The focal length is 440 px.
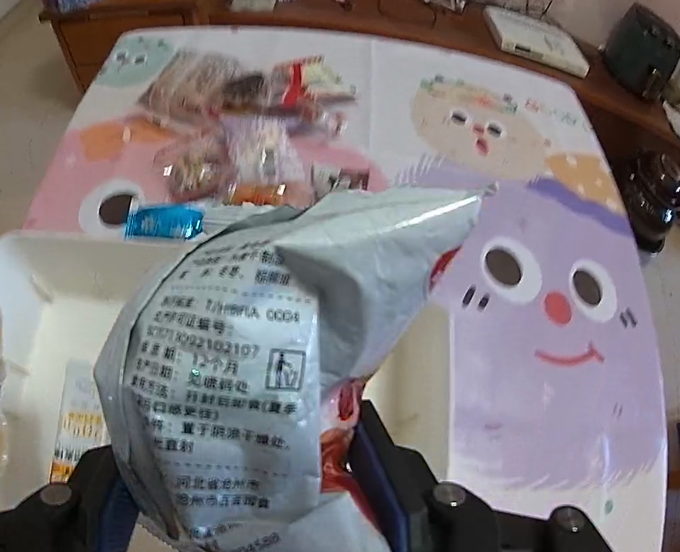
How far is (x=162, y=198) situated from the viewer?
36.7 centimetres

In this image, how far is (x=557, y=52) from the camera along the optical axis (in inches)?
43.65

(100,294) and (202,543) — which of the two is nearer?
(202,543)

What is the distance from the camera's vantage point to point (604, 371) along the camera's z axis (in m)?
0.343

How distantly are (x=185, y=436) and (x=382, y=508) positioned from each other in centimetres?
4.2

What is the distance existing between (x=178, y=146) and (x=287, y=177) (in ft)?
0.413

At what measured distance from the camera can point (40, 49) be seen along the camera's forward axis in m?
1.490

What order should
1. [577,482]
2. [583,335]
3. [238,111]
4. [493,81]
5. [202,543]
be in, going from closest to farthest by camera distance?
[202,543]
[577,482]
[583,335]
[238,111]
[493,81]

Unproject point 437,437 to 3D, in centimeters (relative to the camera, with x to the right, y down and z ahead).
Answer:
(5.8, 9.0, 23.1)

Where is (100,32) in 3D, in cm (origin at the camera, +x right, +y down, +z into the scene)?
(-63.0, -70.7, 94.5)

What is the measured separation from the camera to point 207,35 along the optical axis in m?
0.499

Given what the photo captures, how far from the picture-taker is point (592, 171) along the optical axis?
46.6 cm

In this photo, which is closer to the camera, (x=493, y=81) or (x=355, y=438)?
(x=355, y=438)

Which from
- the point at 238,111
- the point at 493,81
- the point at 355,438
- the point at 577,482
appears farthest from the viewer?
the point at 493,81

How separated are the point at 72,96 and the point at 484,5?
155.0 cm

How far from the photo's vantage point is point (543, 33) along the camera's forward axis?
116.0 centimetres

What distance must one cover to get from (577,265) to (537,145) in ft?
0.525

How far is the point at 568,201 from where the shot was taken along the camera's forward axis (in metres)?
0.432

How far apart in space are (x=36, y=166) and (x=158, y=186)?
46.30 inches

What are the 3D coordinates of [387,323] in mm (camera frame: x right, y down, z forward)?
(10, 9, 87)

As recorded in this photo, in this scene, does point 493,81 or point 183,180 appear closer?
point 183,180

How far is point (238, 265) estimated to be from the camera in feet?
0.263
